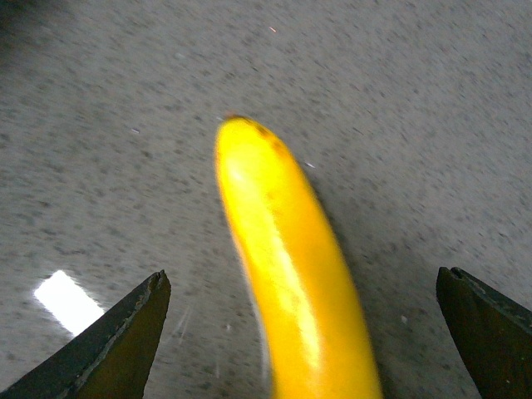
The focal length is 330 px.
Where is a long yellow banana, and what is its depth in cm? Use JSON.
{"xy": [283, 236], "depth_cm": 11.8}
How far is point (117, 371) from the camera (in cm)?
7.2
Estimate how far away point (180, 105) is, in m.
0.17
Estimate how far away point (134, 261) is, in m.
0.15
